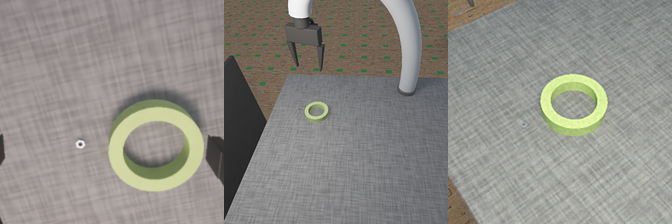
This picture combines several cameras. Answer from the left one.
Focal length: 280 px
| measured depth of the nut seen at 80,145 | 0.351 m |
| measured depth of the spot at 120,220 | 0.399 m |
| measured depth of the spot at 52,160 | 0.361 m |
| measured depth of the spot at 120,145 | 0.326 m |
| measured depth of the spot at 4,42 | 0.301 m |
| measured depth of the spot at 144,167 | 0.366 m |
